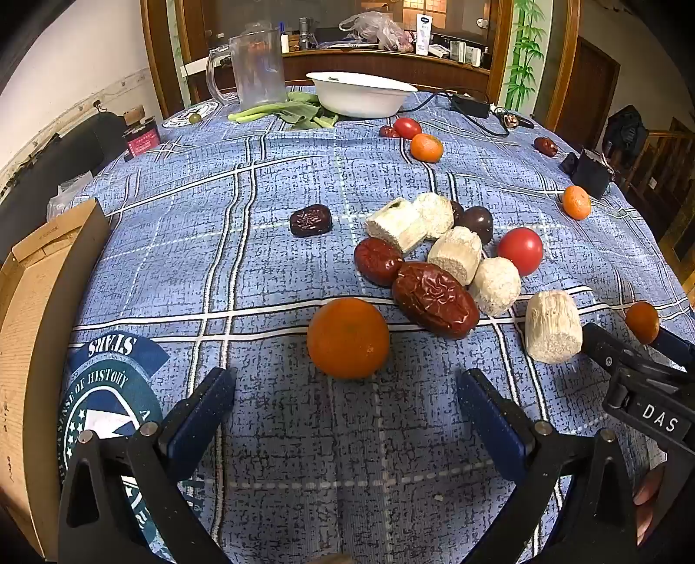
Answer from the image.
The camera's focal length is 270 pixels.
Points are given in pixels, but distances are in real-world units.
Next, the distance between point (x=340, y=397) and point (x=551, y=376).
approx. 111 millimeters

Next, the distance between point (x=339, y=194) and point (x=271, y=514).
approx. 198 millimeters

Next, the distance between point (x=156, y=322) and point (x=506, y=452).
approx. 174 millimeters

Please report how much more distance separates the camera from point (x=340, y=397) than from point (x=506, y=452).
approx. 45 millimeters

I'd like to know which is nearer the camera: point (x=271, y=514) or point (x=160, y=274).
point (x=271, y=514)

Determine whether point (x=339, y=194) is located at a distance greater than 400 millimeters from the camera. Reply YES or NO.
NO

